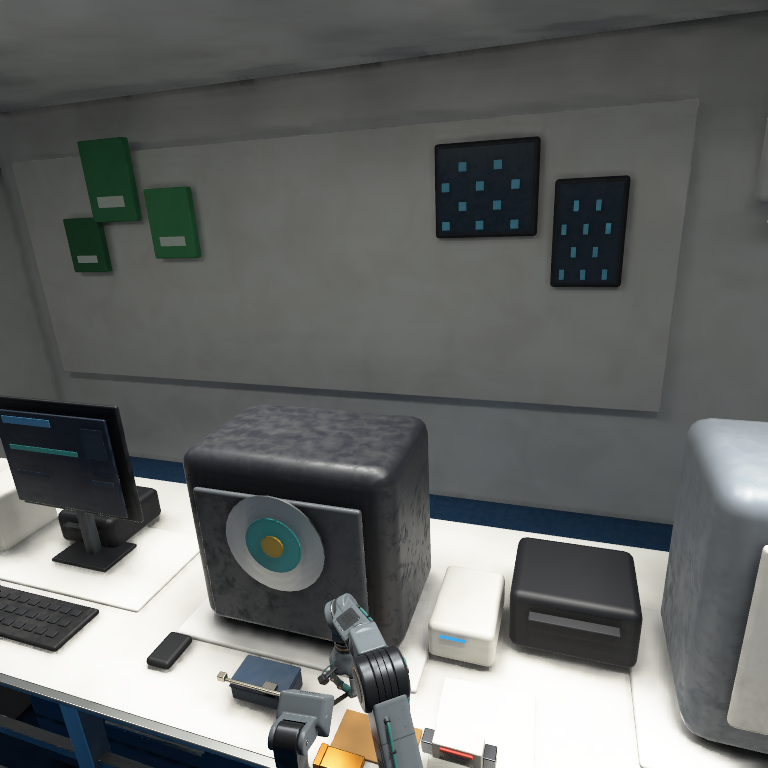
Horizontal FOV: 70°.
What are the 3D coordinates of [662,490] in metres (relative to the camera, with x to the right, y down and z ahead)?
(1.875, 0.717, 3.659)

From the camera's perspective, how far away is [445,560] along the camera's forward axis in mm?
2127

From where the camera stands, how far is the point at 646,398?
3.401m

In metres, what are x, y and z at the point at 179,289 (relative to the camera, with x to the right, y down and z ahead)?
(-1.598, -0.738, 4.248)

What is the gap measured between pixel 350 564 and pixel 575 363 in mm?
2432

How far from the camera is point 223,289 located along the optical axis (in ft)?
13.519

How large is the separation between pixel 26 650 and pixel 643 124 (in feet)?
11.921

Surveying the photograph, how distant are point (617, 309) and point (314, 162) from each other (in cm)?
214.4

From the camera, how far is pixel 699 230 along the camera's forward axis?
3104 mm

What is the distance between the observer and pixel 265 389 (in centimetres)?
442.1

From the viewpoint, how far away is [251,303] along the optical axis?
408.3cm

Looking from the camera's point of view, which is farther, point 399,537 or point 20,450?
point 20,450

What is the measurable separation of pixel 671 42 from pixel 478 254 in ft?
4.794

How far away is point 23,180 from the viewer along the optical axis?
4.383m

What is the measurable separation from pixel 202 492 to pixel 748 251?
315.5 centimetres

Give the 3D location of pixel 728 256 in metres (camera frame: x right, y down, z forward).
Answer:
(1.965, -0.727, 3.100)

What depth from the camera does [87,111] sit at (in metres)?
4.106

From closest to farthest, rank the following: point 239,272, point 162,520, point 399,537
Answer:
1. point 399,537
2. point 162,520
3. point 239,272

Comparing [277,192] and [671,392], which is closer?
[671,392]

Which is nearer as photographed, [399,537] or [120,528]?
[399,537]

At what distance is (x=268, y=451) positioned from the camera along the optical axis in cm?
161.2

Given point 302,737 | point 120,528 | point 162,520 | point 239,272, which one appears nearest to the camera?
point 302,737

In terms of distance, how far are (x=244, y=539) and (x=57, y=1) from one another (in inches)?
86.61
